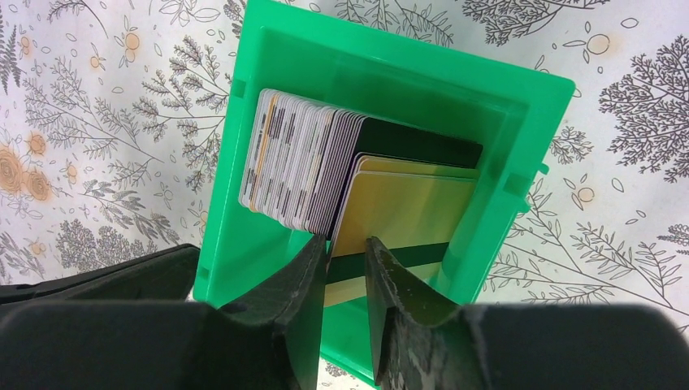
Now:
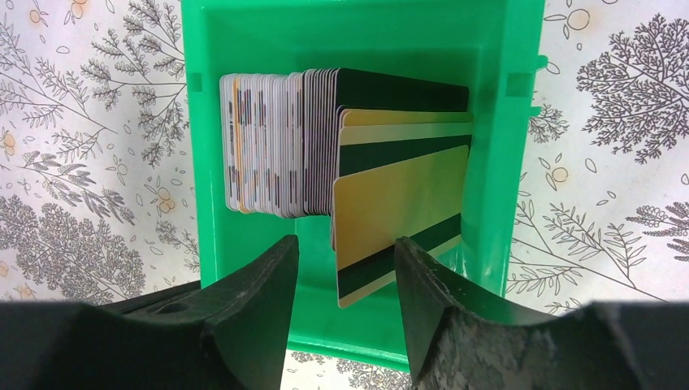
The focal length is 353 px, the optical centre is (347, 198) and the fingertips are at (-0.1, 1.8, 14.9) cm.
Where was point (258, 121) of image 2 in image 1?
[285, 138]
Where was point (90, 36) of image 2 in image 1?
[141, 77]
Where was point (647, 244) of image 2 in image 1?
[681, 263]
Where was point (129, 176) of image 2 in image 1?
[174, 201]
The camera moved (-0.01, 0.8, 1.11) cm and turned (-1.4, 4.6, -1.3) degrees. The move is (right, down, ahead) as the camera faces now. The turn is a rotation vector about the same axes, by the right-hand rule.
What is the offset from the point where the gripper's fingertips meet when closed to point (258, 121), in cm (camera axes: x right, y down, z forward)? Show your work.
Match in image 1: (285, 138)
Lens distortion: small
Corrected for the turn = (285, 138) rotated by (1.4, -4.6, 1.3) degrees = (256, 126)
Shift in y = 126 − 121 = 5 px, too small to triangulate
Depth by eye ≈ 13.1 cm
Right of the camera = (x − centre x) × depth / focal length = (258 − 347) × 13.1 / 353 = -3.3 cm
Down from the camera = (y − centre y) × depth / focal length = (121 − 198) × 13.1 / 353 = -2.9 cm
Offset = (right, down, depth) − fingertips = (-3.3, -2.9, 13.1) − (-0.1, 1.8, 14.9) = (-3.2, -4.7, -1.8) cm
Would the fingertips close on that exact spot? no
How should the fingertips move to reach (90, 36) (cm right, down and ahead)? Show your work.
Match in image 1: (141, 77)
Lens distortion: small
Corrected for the turn = (141, 77) rotated by (1.4, -4.6, 1.3) degrees = (102, 55)
Shift in y = 55 − 36 = 19 px
Pixels from centre = 55 − 198 = -143 px
Depth = (focal length × move down − pixels from centre × move ahead) / shift = (353 × 0.8 − (-143) × 1.11) / 19 = (282.4 − (-158.73)) / 19 = 441.13 / 19 = 23.2 cm
Right of the camera ≈ -17.2 cm
Down from the camera ≈ -10.9 cm
Offset = (right, down, depth) − fingertips = (-17.2, -10.9, 23.2) − (-0.1, 1.8, 14.9) = (-17.1, -12.7, 8.3) cm
Would the fingertips close on that exact spot? no
